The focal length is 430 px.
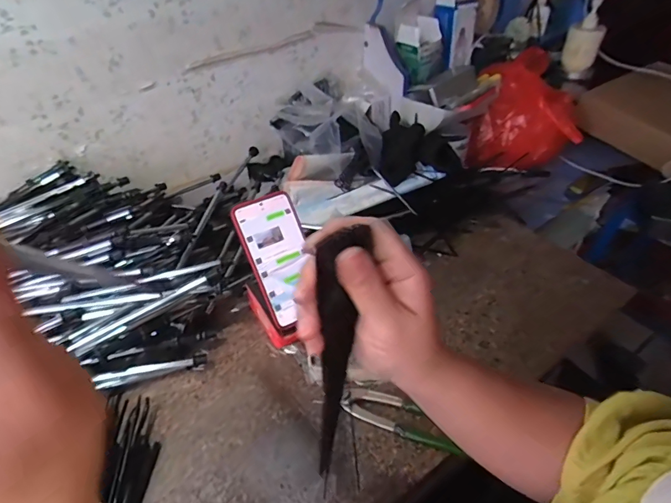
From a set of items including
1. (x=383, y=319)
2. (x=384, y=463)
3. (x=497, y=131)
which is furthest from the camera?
(x=497, y=131)

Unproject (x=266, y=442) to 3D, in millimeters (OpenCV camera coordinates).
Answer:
(-80, 219, 491)

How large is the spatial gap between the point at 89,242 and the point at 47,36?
30.4 centimetres

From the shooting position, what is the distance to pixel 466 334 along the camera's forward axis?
1.927ft

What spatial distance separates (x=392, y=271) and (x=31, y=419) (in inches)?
6.74

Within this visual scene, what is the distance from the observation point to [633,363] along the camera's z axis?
1.12m

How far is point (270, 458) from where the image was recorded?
476 millimetres

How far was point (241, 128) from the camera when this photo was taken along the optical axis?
850 mm

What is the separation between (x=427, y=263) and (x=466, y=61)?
0.55m

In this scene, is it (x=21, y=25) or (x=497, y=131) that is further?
(x=497, y=131)

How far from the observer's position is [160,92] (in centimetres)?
72.8

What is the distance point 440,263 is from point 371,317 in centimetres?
48.3

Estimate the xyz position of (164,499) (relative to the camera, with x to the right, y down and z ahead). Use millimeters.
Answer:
(-179, 260, 446)

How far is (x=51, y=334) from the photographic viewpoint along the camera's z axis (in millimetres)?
499

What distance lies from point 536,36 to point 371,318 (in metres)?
1.24

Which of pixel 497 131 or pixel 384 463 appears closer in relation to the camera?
pixel 384 463

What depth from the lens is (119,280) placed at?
53.8 cm

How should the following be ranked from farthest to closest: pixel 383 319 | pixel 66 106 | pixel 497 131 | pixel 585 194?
1. pixel 585 194
2. pixel 497 131
3. pixel 66 106
4. pixel 383 319

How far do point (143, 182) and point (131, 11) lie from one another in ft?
0.91

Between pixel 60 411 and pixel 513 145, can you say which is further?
pixel 513 145

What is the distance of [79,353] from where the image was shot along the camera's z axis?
0.50 m

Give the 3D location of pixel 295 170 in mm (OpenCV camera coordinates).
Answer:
(-73, -148, 778)

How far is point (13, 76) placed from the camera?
1.979ft
